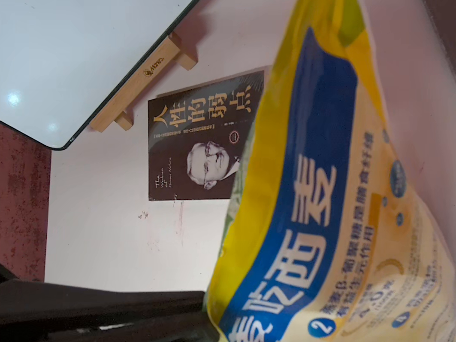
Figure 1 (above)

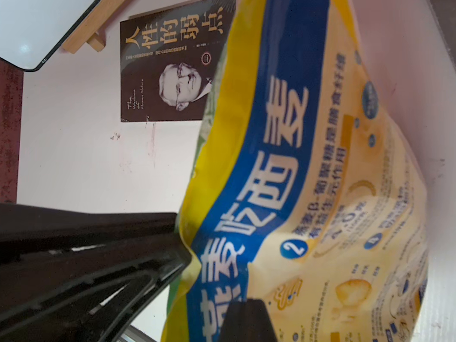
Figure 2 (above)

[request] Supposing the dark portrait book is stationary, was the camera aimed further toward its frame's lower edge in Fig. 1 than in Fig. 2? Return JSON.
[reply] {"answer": "no"}
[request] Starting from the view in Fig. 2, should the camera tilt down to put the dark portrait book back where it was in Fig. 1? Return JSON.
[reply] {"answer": "no"}
